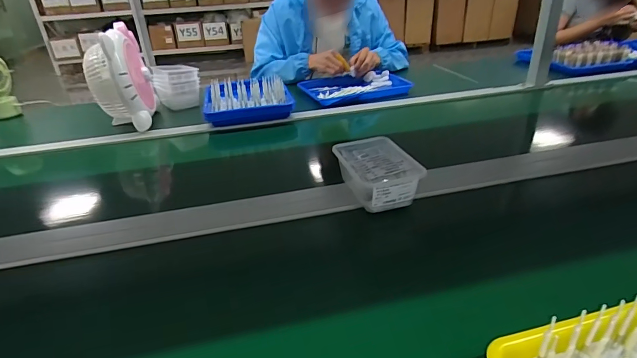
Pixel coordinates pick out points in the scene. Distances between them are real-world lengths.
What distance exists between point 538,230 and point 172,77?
127.7 cm

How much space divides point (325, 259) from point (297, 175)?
0.498 metres

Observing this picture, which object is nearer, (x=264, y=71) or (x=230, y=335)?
(x=230, y=335)

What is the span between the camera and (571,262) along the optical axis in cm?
114.5

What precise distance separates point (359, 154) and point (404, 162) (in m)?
0.083

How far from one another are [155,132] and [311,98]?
480 mm

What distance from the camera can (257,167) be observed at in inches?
45.86

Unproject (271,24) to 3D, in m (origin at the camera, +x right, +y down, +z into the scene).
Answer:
(-0.184, -0.603, 1.500)

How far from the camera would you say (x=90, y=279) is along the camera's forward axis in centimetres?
154.2

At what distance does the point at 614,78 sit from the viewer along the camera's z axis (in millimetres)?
1394

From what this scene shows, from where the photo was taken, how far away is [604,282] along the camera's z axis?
3.438 feet

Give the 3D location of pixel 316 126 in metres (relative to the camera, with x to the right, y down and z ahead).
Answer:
(-0.008, -0.222, 1.637)

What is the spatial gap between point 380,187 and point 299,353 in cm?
33.3

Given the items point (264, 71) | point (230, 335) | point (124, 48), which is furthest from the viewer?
point (264, 71)

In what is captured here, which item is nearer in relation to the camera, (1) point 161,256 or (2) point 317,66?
(1) point 161,256

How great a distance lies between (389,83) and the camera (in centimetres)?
135.0

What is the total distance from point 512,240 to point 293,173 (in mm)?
814

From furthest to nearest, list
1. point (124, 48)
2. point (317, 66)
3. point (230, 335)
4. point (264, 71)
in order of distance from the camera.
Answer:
point (264, 71) > point (317, 66) > point (124, 48) > point (230, 335)

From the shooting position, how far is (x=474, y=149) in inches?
57.85

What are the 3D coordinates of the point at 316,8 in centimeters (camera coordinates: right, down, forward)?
(-0.7, -62.2, 140.2)

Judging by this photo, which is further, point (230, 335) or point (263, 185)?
point (263, 185)

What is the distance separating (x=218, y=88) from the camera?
43.85 inches

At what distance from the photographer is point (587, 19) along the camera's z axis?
2057mm
